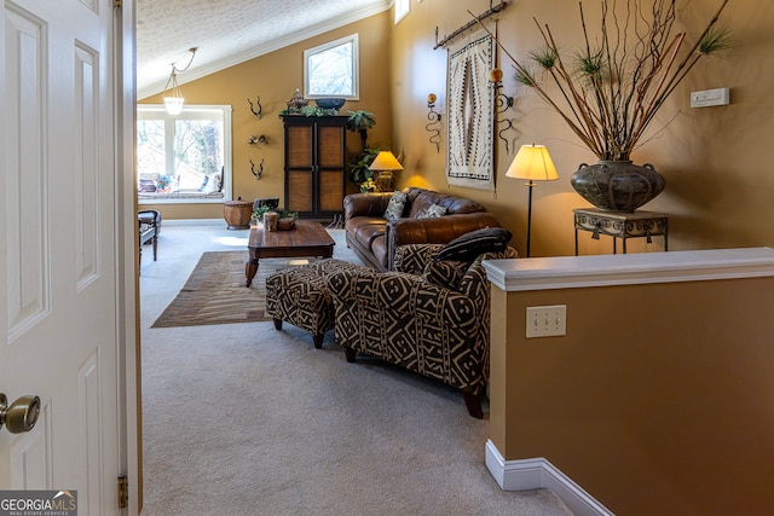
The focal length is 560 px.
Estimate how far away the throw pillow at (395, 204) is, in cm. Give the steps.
Edges: (401, 191), (391, 221)
True size: about 38.4 cm
Size in pixels = sqrt((401 - 391)^2 + (221 - 191)^2) = 32 px
Distance = focal length * true size / size in pixels = 560 * 38.4 / 32 = 672.0 cm
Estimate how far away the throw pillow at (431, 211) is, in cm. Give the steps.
Edges: (417, 215), (446, 214)
True size: about 27.9 cm
Size in pixels = sqrt((446 - 417)^2 + (215 - 214)^2) = 29 px
Distance = focal length * true size / size in pixels = 560 * 27.9 / 29 = 538.8 cm
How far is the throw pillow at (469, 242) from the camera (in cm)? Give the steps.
Edges: (435, 257), (512, 234)
True size: about 40.8 cm
Size in pixels = sqrt((512 - 435)^2 + (257 - 234)^2) = 80 px
Distance = focal length * true size / size in pixels = 560 * 40.8 / 80 = 285.6 cm
